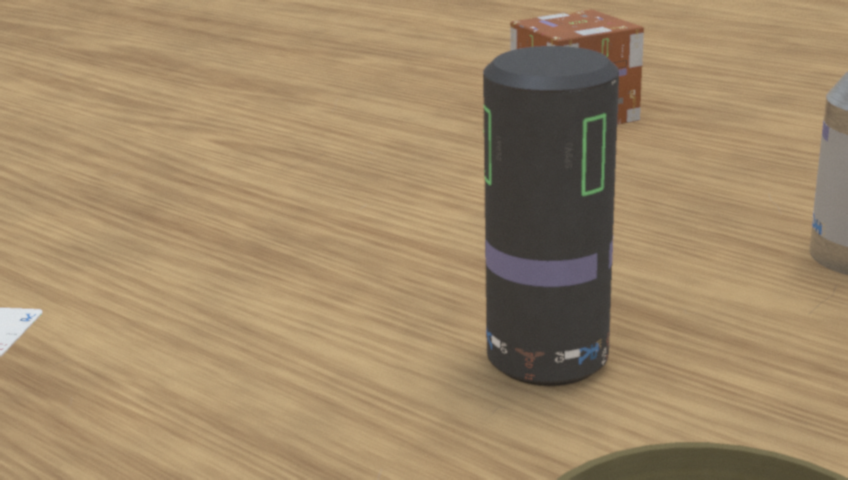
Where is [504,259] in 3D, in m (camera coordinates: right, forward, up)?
(0.032, 0.472, -0.008)

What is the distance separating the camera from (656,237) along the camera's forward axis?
62.8 centimetres

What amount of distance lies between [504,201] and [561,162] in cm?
3.0

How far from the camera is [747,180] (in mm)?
700

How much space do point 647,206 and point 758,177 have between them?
0.084m

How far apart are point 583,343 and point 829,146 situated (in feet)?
0.592

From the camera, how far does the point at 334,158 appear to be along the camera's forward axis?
0.759m

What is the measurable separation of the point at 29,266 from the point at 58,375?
0.126 meters

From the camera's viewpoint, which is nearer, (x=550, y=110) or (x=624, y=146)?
(x=550, y=110)

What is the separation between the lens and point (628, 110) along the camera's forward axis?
0.802 meters

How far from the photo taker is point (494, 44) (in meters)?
1.013

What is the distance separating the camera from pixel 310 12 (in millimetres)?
1149

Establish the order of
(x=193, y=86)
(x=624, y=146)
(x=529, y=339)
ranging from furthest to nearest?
1. (x=193, y=86)
2. (x=624, y=146)
3. (x=529, y=339)

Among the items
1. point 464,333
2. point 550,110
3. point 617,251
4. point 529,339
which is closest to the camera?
point 550,110

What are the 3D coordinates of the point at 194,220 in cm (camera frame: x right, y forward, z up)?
(-13.1, 67.1, 1.1)

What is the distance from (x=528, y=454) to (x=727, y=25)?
27.54 inches

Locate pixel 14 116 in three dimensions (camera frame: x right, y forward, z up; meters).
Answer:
(-0.303, 0.866, 0.091)

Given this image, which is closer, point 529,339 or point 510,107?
point 510,107

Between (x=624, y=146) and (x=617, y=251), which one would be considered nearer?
(x=617, y=251)

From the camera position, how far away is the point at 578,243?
18.19 inches

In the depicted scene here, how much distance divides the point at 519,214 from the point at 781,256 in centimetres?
20.4

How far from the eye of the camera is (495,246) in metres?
0.475

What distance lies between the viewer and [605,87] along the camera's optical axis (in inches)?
17.44
